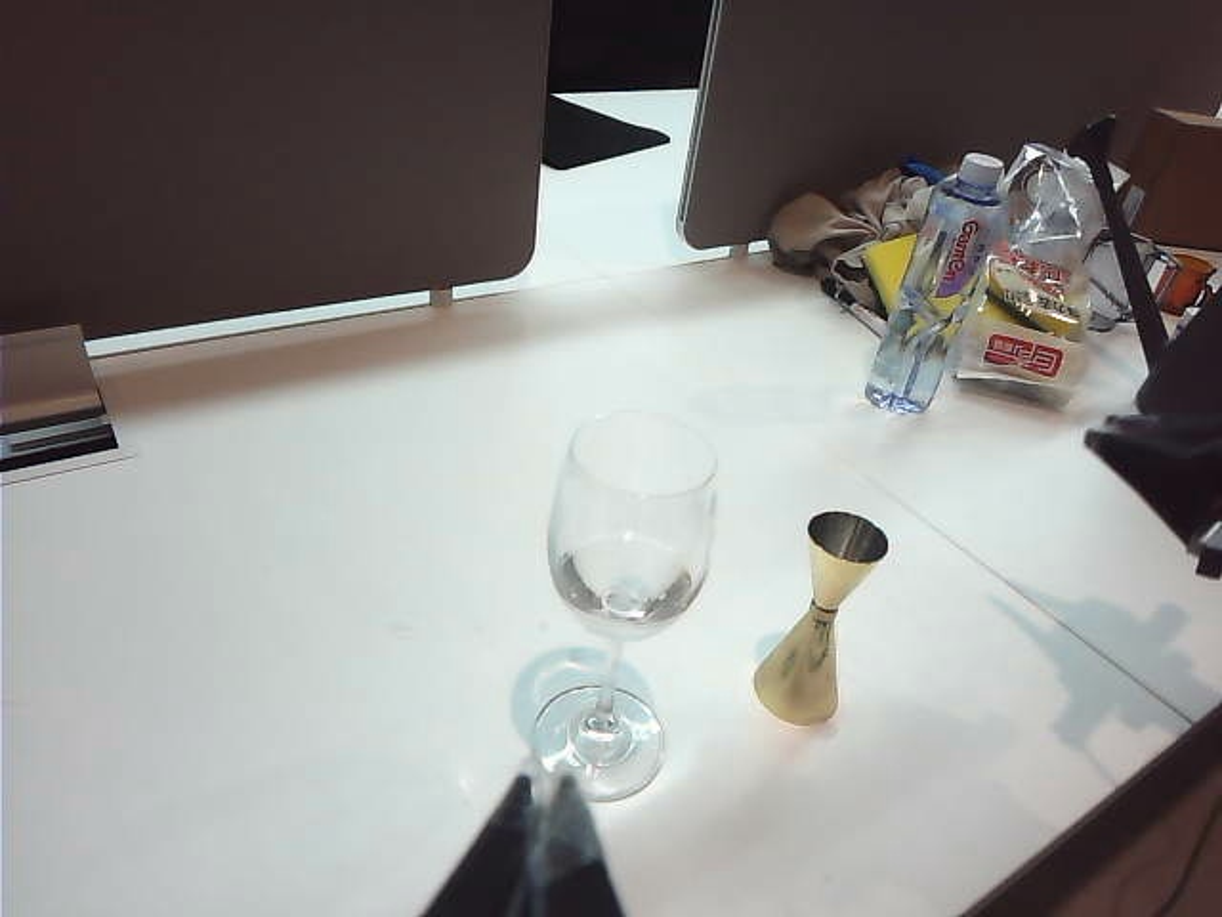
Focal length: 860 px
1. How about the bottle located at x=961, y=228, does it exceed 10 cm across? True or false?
false
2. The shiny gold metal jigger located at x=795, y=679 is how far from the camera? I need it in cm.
51.6 cm
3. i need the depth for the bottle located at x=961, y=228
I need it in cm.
72.3 cm
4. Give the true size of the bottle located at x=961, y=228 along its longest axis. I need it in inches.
9.4 in
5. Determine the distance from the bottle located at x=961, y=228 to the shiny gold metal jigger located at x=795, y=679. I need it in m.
0.423 m
